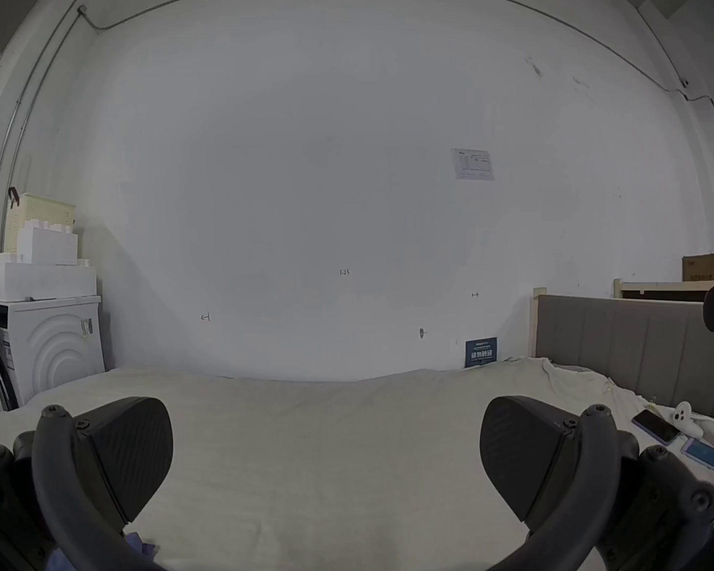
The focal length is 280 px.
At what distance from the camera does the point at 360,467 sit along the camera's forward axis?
55.1cm

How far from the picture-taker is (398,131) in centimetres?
119.9

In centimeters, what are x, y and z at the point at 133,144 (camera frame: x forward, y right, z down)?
(107.8, -125.0, -78.3)

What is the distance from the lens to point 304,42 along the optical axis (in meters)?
1.136

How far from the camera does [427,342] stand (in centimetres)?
123.5

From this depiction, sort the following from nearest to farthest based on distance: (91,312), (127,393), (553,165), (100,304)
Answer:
(127,393) → (91,312) → (100,304) → (553,165)

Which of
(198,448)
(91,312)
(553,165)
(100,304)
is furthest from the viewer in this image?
(553,165)

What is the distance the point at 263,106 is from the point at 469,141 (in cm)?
106.2

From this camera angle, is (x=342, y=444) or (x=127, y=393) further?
(x=127, y=393)

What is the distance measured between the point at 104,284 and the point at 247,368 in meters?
0.951

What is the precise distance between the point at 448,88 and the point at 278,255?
1268 mm

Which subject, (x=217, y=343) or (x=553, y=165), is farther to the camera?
(x=553, y=165)

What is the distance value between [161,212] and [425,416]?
143.3 centimetres

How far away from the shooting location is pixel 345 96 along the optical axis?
1.170 meters

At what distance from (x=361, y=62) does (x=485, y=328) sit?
150.9 cm

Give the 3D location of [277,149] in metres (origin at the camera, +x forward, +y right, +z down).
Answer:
(1.153, -0.364, -0.635)

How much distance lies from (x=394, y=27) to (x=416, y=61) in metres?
0.319

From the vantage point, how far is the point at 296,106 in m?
1.151

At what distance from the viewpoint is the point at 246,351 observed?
1168mm

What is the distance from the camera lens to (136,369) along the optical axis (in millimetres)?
976

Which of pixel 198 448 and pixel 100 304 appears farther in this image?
pixel 100 304

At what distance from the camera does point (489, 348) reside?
1263 millimetres

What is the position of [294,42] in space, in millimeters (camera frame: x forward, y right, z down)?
(1131, -313, -1366)
